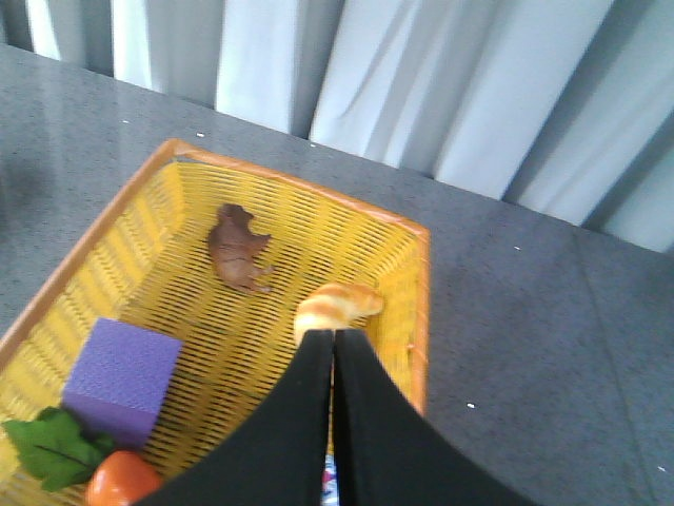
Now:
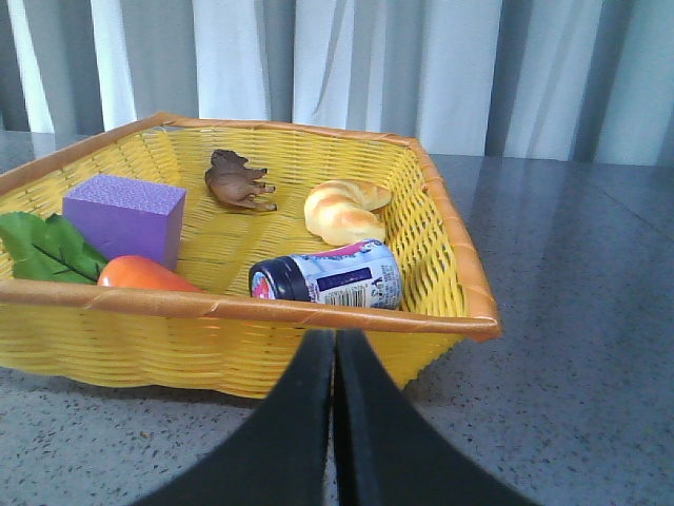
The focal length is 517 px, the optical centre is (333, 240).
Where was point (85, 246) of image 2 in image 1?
[82, 433]
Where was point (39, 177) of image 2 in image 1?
[42, 315]
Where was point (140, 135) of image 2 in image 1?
[148, 184]
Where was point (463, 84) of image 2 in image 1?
[502, 133]
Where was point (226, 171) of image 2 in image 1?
[230, 241]
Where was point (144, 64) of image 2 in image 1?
[167, 17]
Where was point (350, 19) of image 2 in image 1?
[403, 42]
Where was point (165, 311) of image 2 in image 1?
out of view
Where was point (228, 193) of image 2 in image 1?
[227, 275]
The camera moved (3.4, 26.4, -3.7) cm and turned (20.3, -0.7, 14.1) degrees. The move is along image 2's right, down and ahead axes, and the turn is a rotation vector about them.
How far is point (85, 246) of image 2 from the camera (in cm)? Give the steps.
Match in image 1: (82, 433)
Lens distortion: small
Without the rotation = (82, 433) rotated by (-20.3, 0.7, -14.1) degrees = (120, 759)
Disparity in y = 759 - 246 = 513 px
Pixels from centre = 759 - 240 = 519 px
Depth = (focal length · move down - pixels from centre · move ahead) / disparity = (517 · 26.4 - 519 · (-3.7)) / 513 = (13648.8 - (-1920.3)) / 513 = 15569.1 / 513 = 30.3 cm
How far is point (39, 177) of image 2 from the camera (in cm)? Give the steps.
Match in image 1: (42, 315)
Lens distortion: small
Without the rotation = (42, 315) rotated by (-20.3, 0.7, -14.1) degrees = (62, 602)
Disparity in y = 602 - 177 = 425 px
Pixels from centre = 602 - 240 = 362 px
Depth = (focal length · move down - pixels from centre · move ahead) / disparity = (517 · 26.4 - 362 · (-3.7)) / 425 = (13648.8 - (-1339.4)) / 425 = 14988.2 / 425 = 35.3 cm
